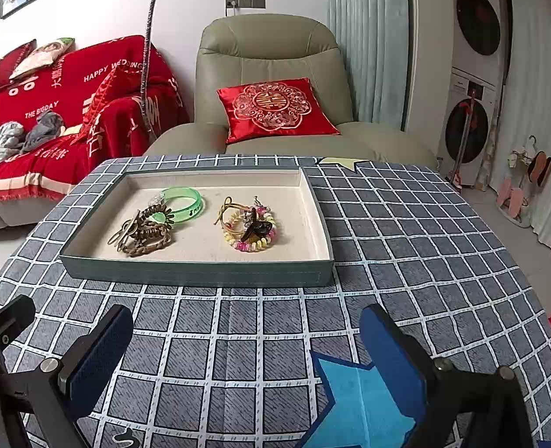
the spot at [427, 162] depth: 78.7 cm
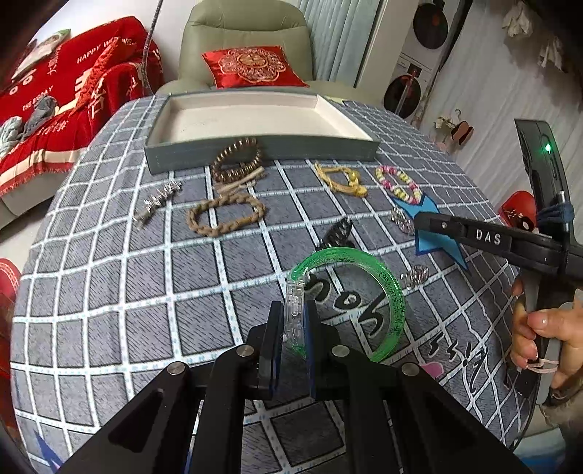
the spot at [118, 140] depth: 22.9 cm
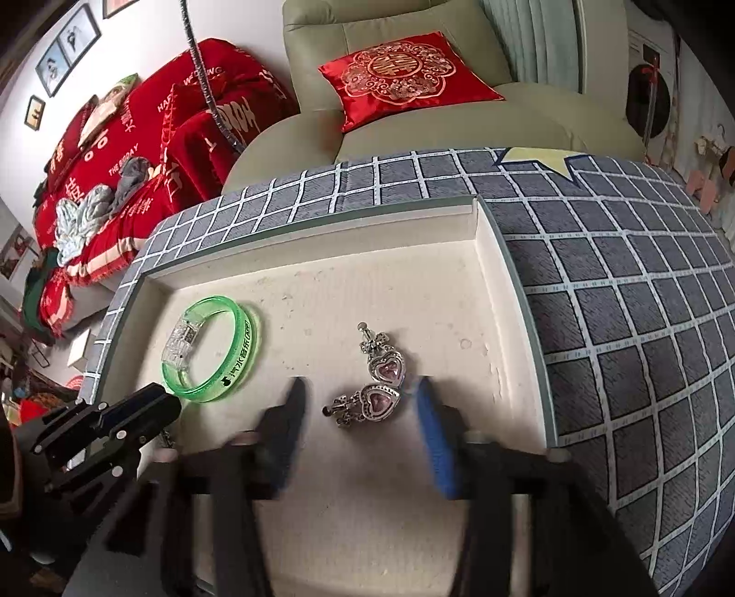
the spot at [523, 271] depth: 15.0 cm
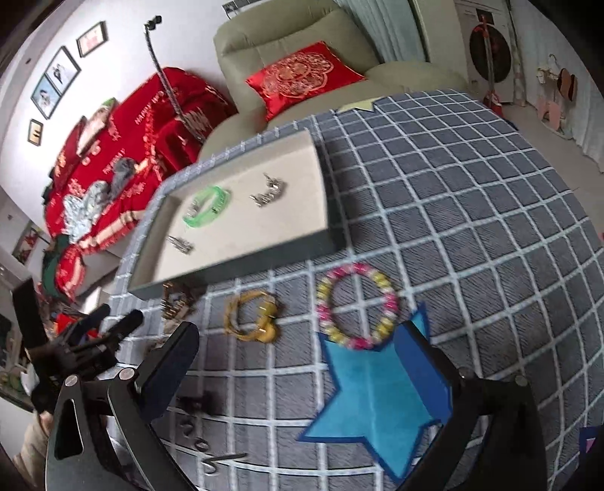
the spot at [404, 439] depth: 10.7 cm
